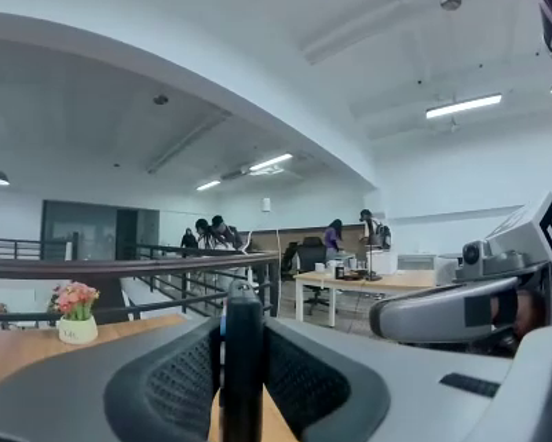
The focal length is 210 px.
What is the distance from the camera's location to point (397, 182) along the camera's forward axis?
175.65 inches

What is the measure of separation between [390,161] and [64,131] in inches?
291.08

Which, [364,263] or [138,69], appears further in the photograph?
[364,263]

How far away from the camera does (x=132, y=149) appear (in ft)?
14.235

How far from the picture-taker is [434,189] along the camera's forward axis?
4.009 meters

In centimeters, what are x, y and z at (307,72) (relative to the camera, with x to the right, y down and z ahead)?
(49.2, -204.3, 253.1)

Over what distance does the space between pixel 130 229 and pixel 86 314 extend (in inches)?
243.96

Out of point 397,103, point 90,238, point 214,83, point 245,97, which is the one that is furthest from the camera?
point 90,238

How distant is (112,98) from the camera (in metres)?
2.583

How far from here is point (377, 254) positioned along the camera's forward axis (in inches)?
81.51

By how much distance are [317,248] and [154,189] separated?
16.073ft

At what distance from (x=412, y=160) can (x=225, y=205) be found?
5.045m

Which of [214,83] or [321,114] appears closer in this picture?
[214,83]

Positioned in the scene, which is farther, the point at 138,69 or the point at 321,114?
the point at 321,114

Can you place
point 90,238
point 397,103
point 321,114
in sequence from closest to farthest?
1. point 321,114
2. point 397,103
3. point 90,238

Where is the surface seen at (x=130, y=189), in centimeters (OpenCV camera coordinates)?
(-409.1, -91.3, 495.5)

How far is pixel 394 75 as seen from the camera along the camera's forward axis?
289.2 centimetres

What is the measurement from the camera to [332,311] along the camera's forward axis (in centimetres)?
280.2

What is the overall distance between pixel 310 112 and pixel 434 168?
134.02 inches

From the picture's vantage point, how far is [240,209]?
240.02 inches

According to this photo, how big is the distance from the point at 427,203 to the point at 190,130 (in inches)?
211.07

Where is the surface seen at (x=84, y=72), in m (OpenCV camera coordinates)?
(-2.721, -2.246, 1.871)

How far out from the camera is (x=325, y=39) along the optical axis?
2.277 m
